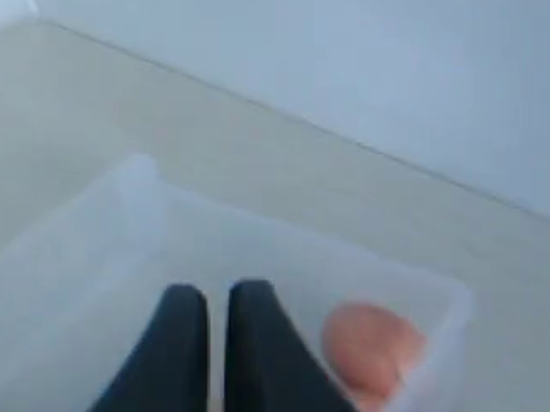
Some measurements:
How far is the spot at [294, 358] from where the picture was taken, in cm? Around 9.7 centimeters.
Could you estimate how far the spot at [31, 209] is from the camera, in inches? Estimated at 25.3 inches.
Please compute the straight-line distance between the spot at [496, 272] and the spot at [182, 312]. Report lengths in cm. The distance is about 44.1 centimeters.
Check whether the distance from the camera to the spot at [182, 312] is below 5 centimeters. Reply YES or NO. NO
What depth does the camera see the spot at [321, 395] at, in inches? It's 3.5 inches away.
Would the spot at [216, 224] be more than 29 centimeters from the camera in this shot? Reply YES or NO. YES
